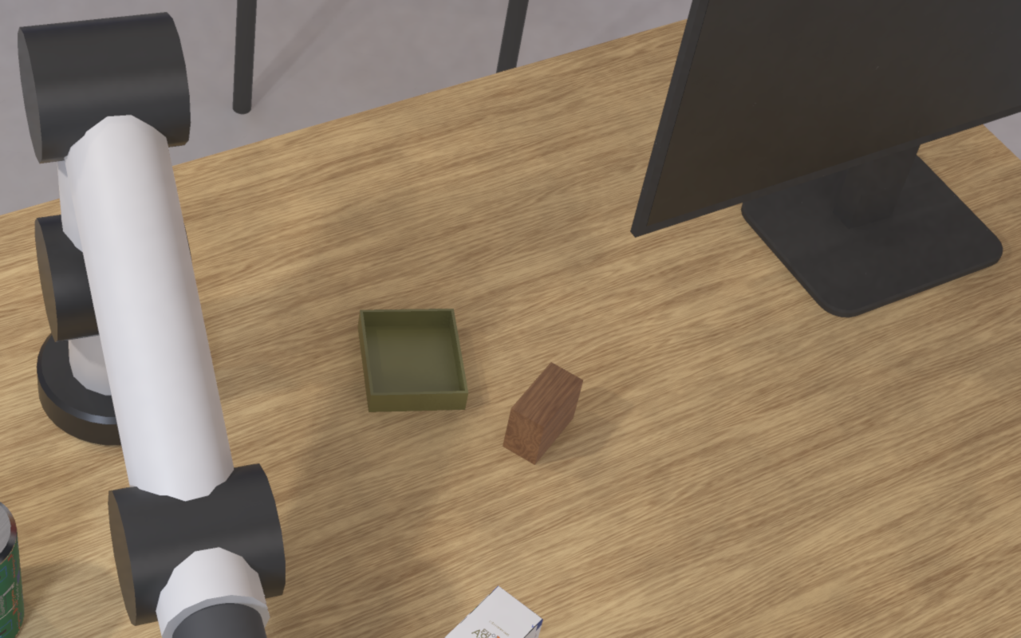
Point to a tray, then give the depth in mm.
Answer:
(411, 360), 1581 mm

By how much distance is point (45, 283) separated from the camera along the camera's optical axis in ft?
4.600

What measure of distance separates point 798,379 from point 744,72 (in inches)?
12.05

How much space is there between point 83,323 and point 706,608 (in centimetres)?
53.1

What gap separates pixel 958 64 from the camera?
1.633 meters

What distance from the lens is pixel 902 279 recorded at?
1726 millimetres

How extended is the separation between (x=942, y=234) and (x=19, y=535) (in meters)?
0.910

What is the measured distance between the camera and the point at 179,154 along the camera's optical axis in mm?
2657

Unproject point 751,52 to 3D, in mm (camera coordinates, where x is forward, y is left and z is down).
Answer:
(1458, -191, -212)

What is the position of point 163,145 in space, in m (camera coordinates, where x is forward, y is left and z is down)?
(1.301, 0.245, -0.123)

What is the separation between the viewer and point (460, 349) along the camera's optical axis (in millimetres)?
1571

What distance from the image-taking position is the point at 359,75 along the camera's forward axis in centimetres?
283.1

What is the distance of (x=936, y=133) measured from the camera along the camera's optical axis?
1701 mm

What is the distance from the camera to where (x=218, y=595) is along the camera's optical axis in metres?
1.222

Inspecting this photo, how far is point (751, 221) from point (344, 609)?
0.591 meters

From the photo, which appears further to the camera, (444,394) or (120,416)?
(444,394)

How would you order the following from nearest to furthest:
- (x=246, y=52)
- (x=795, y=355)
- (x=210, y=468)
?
(x=210, y=468) → (x=795, y=355) → (x=246, y=52)

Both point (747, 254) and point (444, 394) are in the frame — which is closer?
point (444, 394)
